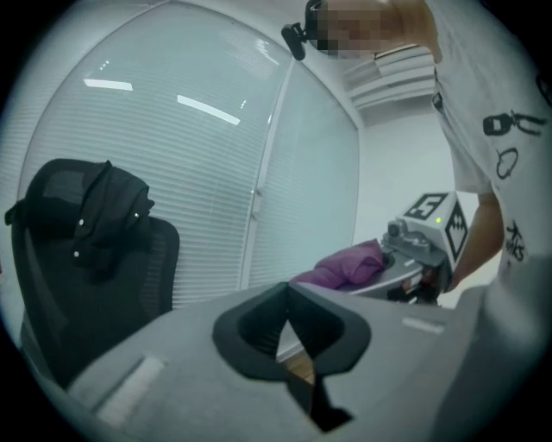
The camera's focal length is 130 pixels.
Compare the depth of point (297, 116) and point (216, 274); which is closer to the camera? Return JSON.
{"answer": "point (216, 274)"}
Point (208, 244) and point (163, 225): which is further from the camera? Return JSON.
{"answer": "point (208, 244)"}
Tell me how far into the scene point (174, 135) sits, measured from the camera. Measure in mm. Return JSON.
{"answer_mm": 343}
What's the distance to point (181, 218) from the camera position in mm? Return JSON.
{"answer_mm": 394}
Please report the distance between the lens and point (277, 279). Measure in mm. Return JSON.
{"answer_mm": 655}
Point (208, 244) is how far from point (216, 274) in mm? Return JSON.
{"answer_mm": 132}
